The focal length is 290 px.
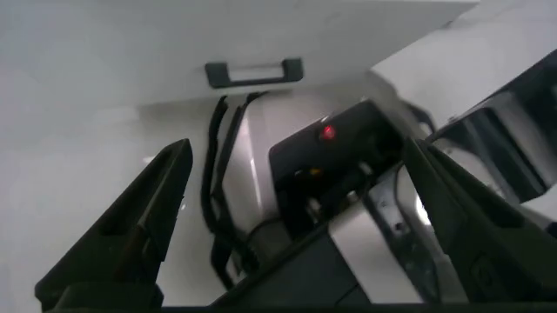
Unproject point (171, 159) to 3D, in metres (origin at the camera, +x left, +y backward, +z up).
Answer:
(0.040, -0.106, 0.000)

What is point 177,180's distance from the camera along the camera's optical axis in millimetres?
106

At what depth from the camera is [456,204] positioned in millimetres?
84

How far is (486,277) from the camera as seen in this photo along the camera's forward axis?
76 millimetres

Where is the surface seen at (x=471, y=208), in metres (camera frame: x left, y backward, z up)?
(-0.055, -0.080, -0.014)

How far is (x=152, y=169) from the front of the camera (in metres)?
0.10

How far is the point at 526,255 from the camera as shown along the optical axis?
2.65 inches

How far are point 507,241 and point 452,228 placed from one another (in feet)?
0.06

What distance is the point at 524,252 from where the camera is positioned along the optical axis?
6.8 centimetres

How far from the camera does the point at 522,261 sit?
0.216 ft

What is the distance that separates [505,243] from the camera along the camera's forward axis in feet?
0.23

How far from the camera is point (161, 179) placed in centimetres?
9.8

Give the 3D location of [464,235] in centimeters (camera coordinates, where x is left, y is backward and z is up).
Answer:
(-5.4, -8.2, -2.2)

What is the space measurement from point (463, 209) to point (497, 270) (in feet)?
0.06
